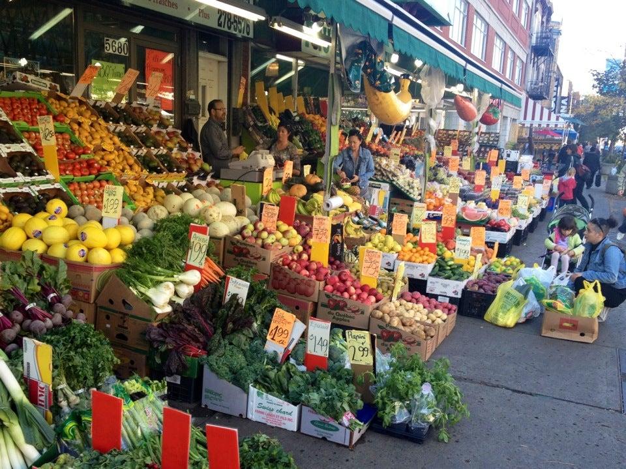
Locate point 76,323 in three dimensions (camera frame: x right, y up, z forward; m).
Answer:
(-1.53, -0.57, 3.51)

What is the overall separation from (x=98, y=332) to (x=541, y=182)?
14549 millimetres

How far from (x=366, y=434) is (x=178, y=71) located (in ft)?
25.6

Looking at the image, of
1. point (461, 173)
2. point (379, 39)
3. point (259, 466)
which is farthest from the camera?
point (461, 173)

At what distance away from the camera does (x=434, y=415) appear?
371cm

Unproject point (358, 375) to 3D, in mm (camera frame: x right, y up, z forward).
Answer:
(328, -1018, 3926)

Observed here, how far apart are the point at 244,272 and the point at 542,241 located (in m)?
9.30

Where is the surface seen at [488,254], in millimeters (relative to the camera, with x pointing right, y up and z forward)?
(2607, -300, 8055)

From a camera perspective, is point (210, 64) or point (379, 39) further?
point (210, 64)

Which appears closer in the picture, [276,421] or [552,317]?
[276,421]

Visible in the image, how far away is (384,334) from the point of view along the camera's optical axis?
5043 millimetres

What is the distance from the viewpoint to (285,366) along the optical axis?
153 inches

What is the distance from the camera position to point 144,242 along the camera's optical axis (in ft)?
14.6

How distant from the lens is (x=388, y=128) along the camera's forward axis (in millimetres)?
16453

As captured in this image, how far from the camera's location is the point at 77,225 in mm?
4645

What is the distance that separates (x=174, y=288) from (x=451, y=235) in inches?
191

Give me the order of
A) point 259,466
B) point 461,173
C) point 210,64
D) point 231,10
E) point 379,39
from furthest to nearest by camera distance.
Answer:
point 461,173
point 210,64
point 231,10
point 379,39
point 259,466

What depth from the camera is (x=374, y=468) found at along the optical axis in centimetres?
342

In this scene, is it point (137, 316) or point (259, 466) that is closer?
point (259, 466)

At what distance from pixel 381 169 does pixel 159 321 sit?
6.52 metres

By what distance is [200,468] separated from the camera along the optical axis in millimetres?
2594

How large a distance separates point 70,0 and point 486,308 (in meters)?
6.82

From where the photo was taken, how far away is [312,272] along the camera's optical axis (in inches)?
210
